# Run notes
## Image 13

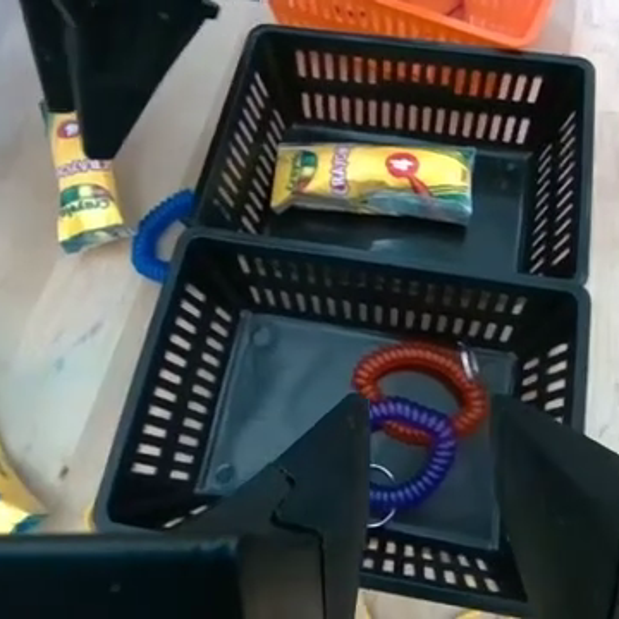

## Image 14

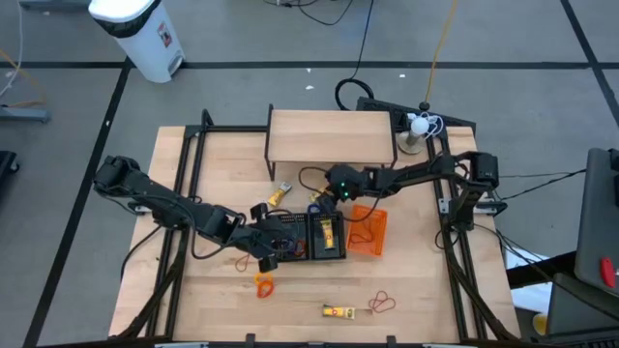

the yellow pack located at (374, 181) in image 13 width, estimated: 1.3 inches
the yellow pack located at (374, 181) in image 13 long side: 3.7 inches
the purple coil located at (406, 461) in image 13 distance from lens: 9.1 inches
